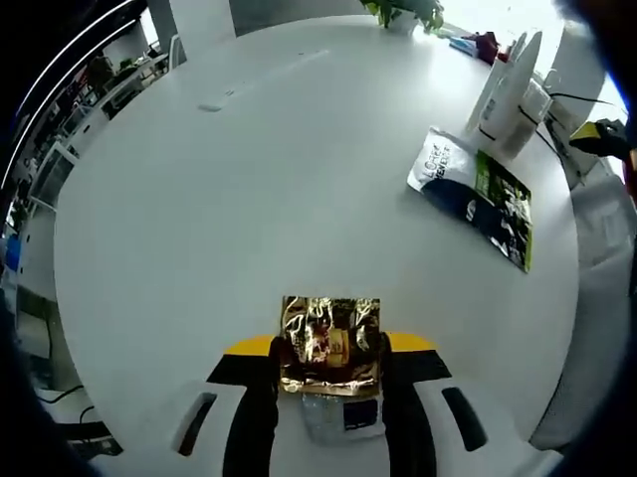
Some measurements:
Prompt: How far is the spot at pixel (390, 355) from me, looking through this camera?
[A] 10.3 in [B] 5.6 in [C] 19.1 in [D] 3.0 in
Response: [D] 3.0 in

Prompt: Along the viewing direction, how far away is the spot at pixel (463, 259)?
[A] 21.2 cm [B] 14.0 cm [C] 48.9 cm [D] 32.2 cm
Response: [B] 14.0 cm

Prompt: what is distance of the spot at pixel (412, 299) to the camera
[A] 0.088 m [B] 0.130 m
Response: [B] 0.130 m

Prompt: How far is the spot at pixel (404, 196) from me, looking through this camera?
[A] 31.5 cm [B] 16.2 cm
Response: [B] 16.2 cm

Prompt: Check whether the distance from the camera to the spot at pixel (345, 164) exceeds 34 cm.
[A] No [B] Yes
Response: [A] No

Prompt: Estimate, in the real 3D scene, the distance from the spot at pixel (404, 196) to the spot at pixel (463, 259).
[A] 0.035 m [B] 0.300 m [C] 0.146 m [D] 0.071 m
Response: [D] 0.071 m

